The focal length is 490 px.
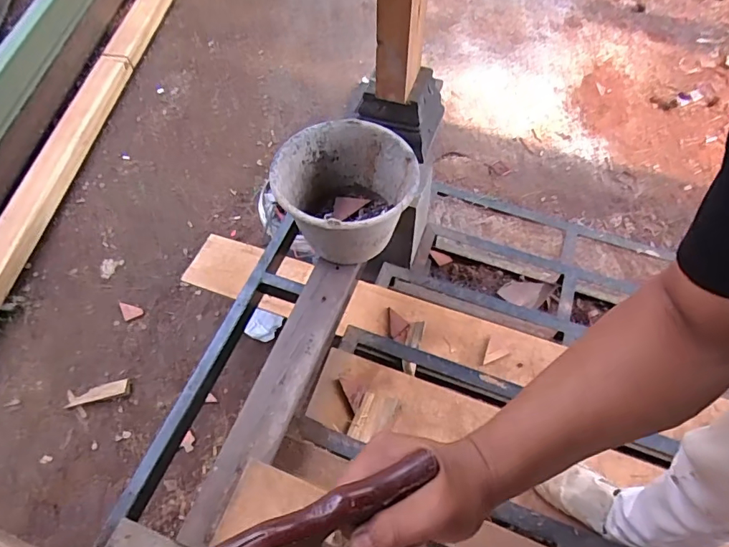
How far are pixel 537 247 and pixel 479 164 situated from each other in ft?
1.53

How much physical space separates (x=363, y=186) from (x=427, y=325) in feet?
1.54

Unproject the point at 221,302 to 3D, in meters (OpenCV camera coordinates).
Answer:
(-0.494, 0.101, 1.676)

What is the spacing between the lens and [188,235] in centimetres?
181.3

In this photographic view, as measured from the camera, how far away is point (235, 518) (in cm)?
79.0

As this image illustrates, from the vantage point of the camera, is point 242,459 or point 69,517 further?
point 69,517

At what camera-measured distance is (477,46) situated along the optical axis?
2.39 metres

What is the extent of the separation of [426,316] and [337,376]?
0.34m

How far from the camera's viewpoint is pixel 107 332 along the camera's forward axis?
1627 mm

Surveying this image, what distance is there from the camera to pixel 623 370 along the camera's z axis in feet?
1.17

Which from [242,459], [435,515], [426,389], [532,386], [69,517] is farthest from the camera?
[69,517]

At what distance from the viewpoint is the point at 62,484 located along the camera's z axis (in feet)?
4.51

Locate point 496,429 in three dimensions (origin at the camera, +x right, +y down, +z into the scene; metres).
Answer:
(0.096, 0.113, 0.356)

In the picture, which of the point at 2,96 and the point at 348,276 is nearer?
the point at 348,276

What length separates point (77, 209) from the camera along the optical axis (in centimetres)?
176.9

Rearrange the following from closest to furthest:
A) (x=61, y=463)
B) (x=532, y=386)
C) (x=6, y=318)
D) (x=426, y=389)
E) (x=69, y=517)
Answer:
(x=532, y=386)
(x=426, y=389)
(x=69, y=517)
(x=61, y=463)
(x=6, y=318)

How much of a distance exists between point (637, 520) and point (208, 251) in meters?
1.23

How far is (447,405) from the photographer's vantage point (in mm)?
1143

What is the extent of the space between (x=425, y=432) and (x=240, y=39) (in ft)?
6.10

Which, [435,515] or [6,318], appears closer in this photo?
[435,515]

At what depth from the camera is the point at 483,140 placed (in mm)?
2130

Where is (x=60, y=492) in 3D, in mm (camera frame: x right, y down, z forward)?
(-842, 606, 1350)

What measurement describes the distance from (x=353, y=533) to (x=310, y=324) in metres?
0.69
